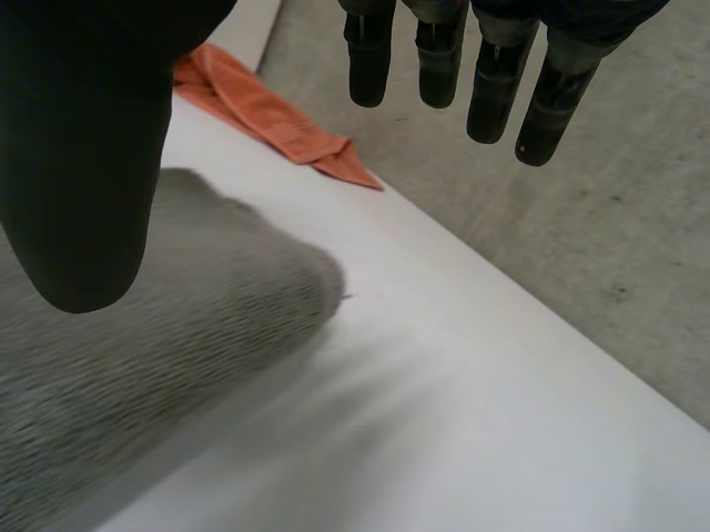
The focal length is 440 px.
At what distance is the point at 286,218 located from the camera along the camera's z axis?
44.6 cm

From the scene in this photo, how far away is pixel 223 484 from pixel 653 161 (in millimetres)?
585

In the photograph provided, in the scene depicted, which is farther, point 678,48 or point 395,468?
point 678,48

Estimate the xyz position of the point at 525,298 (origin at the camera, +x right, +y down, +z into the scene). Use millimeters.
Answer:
(238, 50, 597)

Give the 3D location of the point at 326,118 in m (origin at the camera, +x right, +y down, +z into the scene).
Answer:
(-0.046, -0.274, 0.830)

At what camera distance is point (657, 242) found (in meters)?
0.533

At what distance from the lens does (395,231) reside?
57.3 centimetres

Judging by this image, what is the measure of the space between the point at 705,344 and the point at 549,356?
209mm

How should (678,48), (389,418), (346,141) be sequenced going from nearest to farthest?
(389,418) → (678,48) → (346,141)

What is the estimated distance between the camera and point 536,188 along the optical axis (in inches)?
24.17

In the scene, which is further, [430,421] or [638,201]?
[638,201]

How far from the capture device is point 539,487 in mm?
291

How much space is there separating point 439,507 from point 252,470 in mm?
108

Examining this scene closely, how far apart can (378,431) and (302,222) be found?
0.821 feet

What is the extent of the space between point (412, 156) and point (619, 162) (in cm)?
30.2

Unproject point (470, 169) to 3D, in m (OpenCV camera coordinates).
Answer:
(0.183, -0.143, 0.669)

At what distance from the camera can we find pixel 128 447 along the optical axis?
0.615 feet

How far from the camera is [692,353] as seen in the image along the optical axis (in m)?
0.523

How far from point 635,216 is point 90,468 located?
60.9 cm

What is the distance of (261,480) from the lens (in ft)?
0.677

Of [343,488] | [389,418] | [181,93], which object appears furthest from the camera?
[181,93]

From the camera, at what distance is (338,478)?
0.227m

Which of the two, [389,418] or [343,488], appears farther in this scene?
[389,418]
